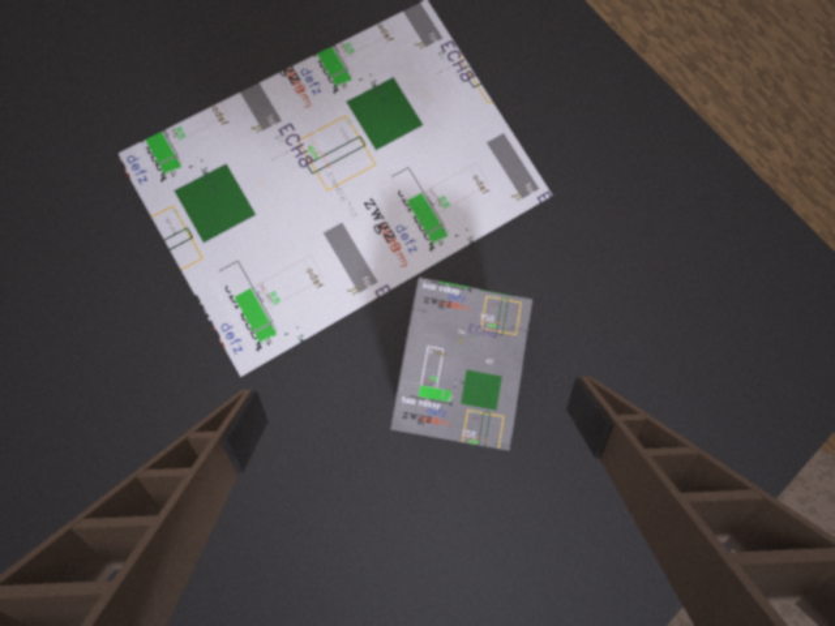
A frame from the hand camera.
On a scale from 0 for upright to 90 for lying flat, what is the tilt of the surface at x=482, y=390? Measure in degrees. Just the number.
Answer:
90
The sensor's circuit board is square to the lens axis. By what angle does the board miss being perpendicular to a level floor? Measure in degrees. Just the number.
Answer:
84
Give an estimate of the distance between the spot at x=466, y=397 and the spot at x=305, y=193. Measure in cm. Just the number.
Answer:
21
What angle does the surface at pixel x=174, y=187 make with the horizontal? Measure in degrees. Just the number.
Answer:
0
